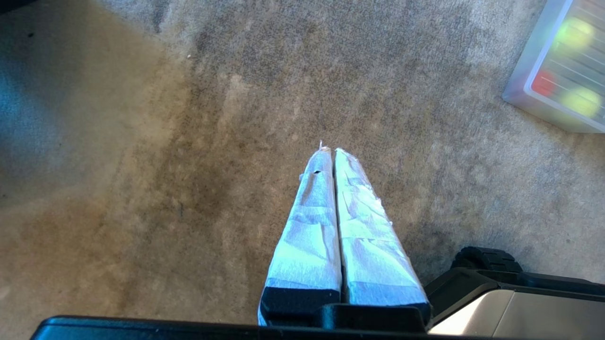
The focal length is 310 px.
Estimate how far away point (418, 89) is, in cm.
57.4
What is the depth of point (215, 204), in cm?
57.2
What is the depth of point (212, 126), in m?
0.568
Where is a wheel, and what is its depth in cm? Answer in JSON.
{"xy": [475, 258], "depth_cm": 52.7}
